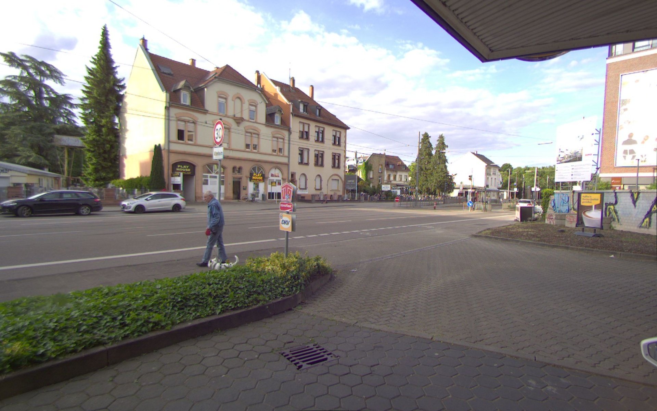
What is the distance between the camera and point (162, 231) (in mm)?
12761

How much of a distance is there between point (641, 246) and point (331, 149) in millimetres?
44075

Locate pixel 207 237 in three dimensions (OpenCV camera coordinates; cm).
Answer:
(-276, 62, 751)

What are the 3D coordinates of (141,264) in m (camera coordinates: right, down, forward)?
(-4.19, 1.19, 7.43)

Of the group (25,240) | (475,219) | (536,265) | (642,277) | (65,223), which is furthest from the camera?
(475,219)

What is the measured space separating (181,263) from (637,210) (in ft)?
59.7

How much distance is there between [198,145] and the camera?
115 feet

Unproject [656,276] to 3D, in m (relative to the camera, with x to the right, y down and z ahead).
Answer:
(6.12, 1.24, 6.34)

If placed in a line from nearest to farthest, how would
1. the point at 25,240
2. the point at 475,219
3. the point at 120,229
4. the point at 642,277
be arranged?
the point at 642,277, the point at 25,240, the point at 120,229, the point at 475,219

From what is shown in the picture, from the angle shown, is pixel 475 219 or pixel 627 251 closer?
pixel 627 251

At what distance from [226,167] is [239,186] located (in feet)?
8.91

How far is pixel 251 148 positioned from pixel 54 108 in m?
50.4

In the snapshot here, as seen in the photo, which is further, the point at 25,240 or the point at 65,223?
the point at 65,223

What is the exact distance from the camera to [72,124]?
6276 cm

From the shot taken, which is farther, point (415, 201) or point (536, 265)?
point (415, 201)

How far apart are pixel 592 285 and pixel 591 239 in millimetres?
5431

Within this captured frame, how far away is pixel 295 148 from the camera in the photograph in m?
45.7

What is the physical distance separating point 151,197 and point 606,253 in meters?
25.7

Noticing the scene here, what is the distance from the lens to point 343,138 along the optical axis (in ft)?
175

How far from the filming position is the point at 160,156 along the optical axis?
106ft

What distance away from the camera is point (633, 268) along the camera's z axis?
276 inches

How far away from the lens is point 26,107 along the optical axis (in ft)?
209

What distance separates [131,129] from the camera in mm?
37376
